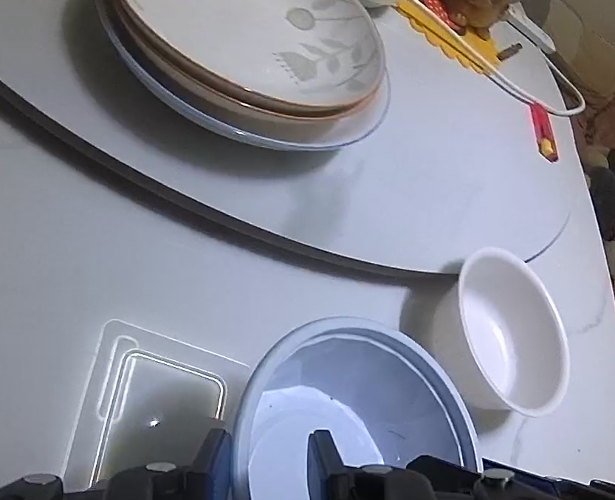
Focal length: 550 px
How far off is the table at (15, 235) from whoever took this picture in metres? 0.252
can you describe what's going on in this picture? it's a white tabletop with a raised, rounded platform that has a stack of plates on it. in front of the platform there's a pale blue basin, a white bowl and a clear plastic lid or tray. a white cable and a small red and yellow item sit toward the far side.
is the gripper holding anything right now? no, it doesn't look like anything is held between the dark fingers at the bottom edge.
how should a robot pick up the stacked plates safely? lift them one at a time from the top, gripping the rim gently and keeping each one level.
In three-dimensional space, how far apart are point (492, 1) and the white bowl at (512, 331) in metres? 0.385
